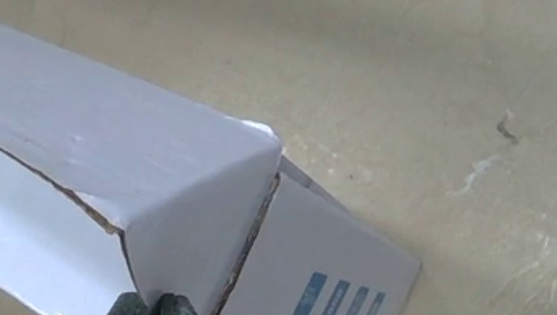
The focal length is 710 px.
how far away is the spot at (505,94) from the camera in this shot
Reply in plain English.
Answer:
The estimated depth of the spot at (505,94) from the camera is 35.8 centimeters.
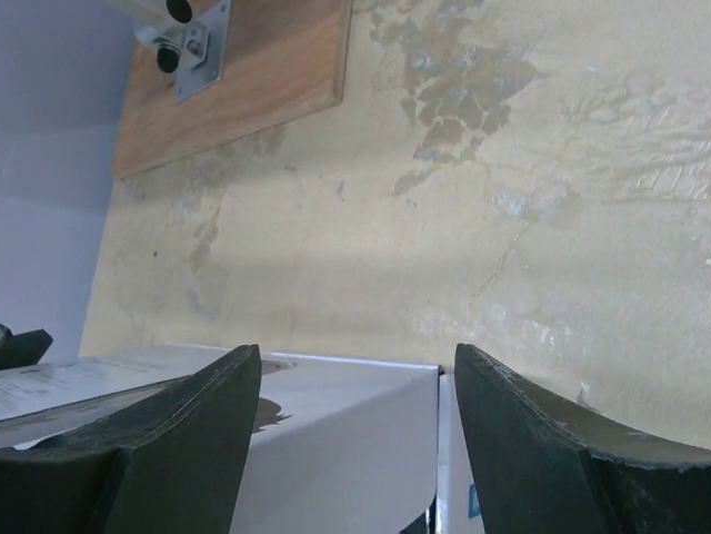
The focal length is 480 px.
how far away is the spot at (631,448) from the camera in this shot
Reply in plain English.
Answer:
The estimated depth of the spot at (631,448) from the camera is 6.8 centimeters.
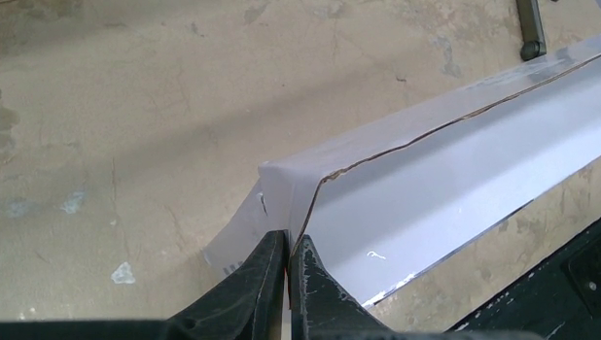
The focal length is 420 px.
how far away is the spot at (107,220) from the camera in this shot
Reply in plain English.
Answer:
The estimated depth of the spot at (107,220) from the camera is 33.4 centimeters.
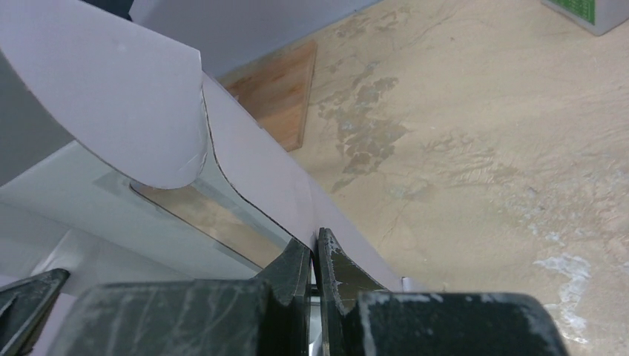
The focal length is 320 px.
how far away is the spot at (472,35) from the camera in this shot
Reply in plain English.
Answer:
The estimated depth of the spot at (472,35) from the camera is 37.9 centimeters.
